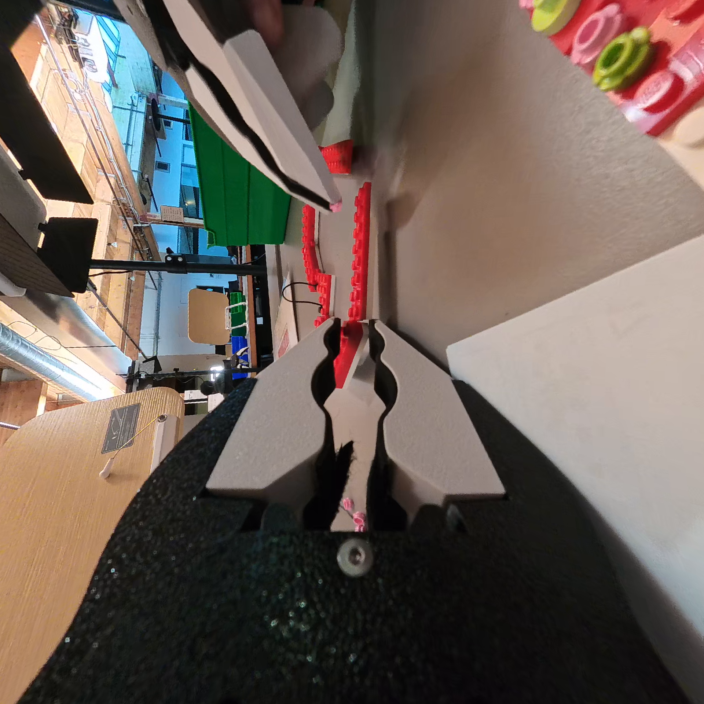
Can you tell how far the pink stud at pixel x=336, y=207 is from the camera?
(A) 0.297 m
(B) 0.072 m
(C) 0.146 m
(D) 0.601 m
C
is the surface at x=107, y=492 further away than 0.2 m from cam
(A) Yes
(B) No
A
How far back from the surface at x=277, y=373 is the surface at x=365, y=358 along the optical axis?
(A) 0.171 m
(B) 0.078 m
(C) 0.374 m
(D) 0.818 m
B
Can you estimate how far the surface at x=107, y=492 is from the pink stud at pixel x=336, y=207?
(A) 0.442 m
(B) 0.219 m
A
